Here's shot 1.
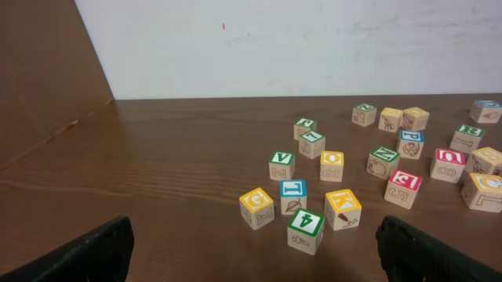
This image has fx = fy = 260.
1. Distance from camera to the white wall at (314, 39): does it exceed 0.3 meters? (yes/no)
Yes
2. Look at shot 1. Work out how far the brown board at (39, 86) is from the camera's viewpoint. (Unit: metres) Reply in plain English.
Relative to the camera, the brown board at (39, 86) sits at a depth of 0.520 meters.
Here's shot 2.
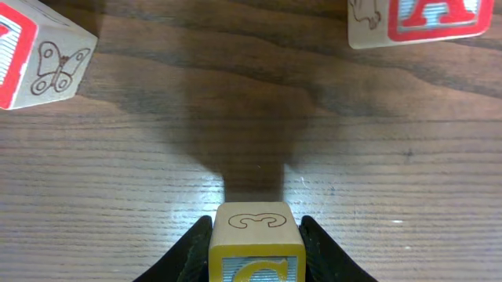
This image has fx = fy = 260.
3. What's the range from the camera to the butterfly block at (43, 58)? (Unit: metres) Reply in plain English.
Relative to the camera, the butterfly block at (43, 58) sits at a depth of 0.077 meters.
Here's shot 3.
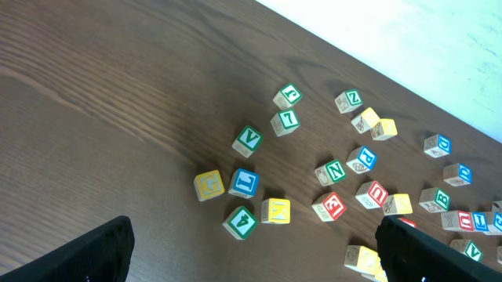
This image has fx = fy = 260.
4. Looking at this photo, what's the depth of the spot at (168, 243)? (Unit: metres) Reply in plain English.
From the viewpoint of this photo, the spot at (168, 243) is 0.310 meters away.
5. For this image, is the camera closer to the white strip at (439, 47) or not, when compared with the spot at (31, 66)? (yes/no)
No
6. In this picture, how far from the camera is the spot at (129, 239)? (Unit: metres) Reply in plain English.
The estimated depth of the spot at (129, 239) from the camera is 0.093 meters.
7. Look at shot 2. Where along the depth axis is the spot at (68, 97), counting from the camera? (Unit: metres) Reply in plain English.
The spot at (68, 97) has a depth from the camera of 0.101 meters.
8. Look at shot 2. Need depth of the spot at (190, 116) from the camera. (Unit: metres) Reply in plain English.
The photo places the spot at (190, 116) at a depth of 0.108 meters.
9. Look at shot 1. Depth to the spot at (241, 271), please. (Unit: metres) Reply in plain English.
The spot at (241, 271) appears at a camera distance of 0.253 meters.
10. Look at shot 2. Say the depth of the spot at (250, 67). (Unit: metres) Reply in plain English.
The camera's distance to the spot at (250, 67) comes out to 0.103 meters.
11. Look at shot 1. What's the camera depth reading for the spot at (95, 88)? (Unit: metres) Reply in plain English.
The distance between the lens and the spot at (95, 88) is 0.655 meters.
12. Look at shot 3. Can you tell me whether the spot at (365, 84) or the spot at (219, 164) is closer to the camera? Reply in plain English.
The nearer to the camera, of the spot at (365, 84) and the spot at (219, 164), is the spot at (219, 164).
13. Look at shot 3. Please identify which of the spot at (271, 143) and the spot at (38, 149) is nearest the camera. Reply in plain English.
In the comparison between the spot at (271, 143) and the spot at (38, 149), the closer to the camera is the spot at (38, 149).
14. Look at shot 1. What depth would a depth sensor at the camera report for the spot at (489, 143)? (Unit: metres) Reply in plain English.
The range from the camera to the spot at (489, 143) is 0.387 meters.
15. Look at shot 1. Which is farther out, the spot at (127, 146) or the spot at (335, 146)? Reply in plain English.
Of the two, the spot at (127, 146) and the spot at (335, 146), the farther is the spot at (127, 146).
